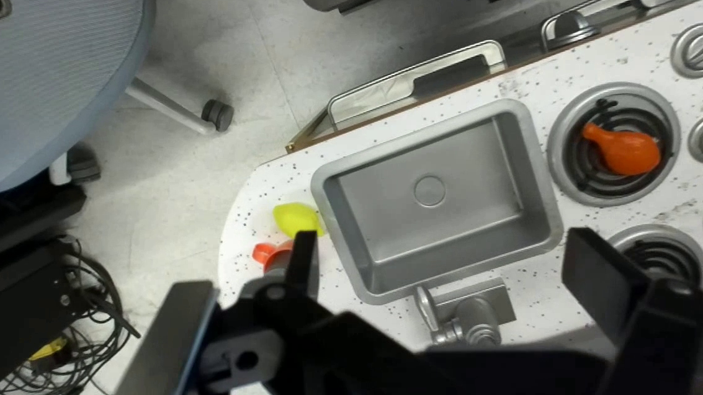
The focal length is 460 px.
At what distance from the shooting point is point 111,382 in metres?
1.287

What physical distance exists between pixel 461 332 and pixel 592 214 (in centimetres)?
19.6

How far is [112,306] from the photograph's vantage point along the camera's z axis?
118.9cm

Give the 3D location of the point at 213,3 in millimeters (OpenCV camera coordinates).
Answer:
(-298, -420, 992)

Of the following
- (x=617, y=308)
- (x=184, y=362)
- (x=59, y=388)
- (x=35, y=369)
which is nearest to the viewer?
(x=184, y=362)

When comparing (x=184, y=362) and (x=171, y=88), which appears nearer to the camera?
(x=184, y=362)

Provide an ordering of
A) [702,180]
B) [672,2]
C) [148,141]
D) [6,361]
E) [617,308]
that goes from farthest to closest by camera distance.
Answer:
[148,141] → [6,361] → [672,2] → [702,180] → [617,308]

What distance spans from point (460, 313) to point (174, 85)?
850 mm

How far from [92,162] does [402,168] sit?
2.833ft

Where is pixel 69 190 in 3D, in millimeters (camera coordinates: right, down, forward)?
(-647, -16, 1070)

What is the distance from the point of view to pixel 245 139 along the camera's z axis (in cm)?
107.1

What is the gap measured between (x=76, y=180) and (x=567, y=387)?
1.195 metres

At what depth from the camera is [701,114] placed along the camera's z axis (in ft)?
1.522

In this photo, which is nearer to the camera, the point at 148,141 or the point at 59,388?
the point at 148,141

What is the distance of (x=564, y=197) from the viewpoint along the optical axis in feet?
1.620

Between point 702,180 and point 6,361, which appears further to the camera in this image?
point 6,361

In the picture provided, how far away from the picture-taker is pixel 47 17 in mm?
585

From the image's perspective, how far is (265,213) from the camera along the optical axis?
53.2cm

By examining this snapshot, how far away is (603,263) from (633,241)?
440 millimetres

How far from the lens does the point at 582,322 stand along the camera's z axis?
0.537 metres

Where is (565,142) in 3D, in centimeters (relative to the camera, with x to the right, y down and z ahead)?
(22.4, -5.7, 47.0)

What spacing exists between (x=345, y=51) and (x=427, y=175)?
52.8cm

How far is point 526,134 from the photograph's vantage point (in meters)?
0.478
